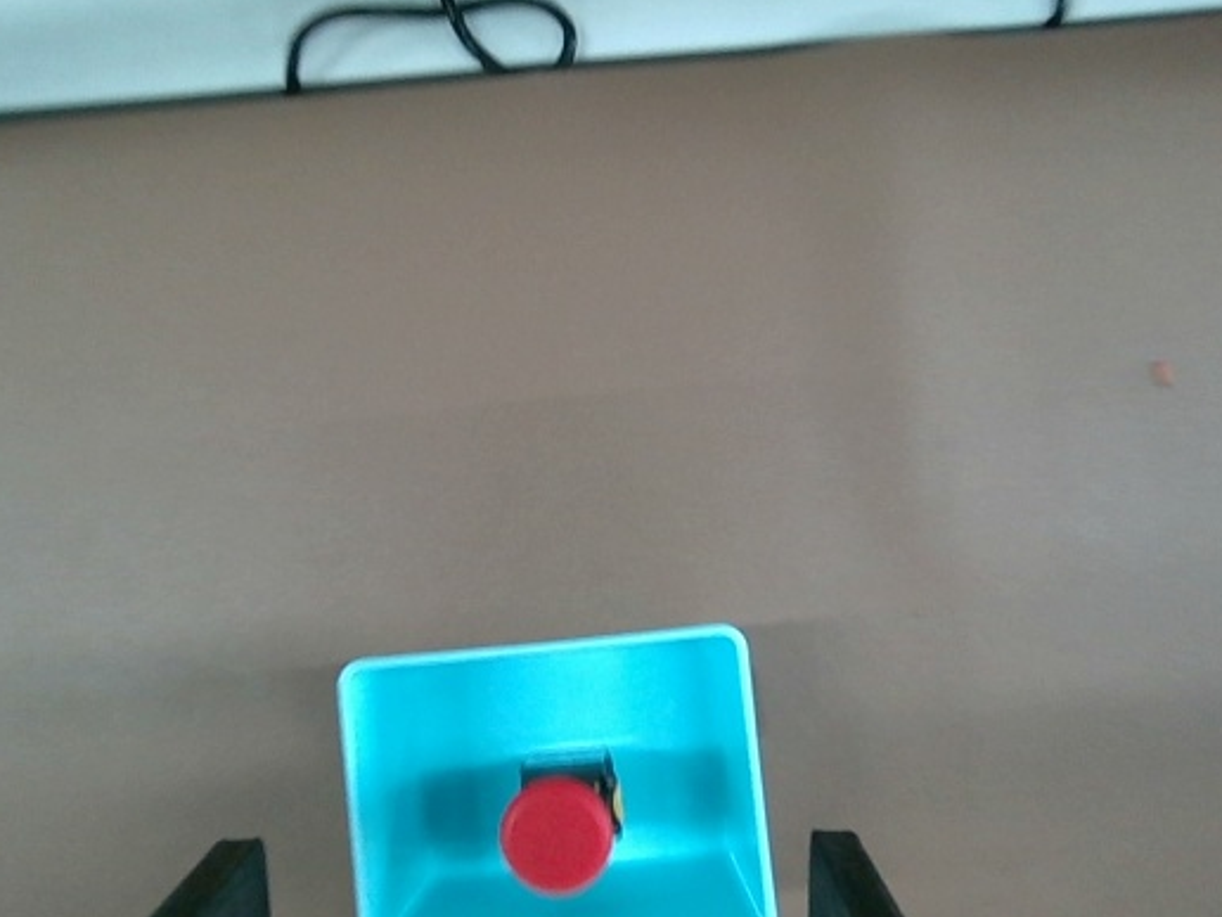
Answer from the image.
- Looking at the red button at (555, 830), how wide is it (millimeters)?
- Maybe 37 millimeters.
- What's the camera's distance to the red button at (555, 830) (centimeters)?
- Roughly 30.6 centimeters from the viewpoint.
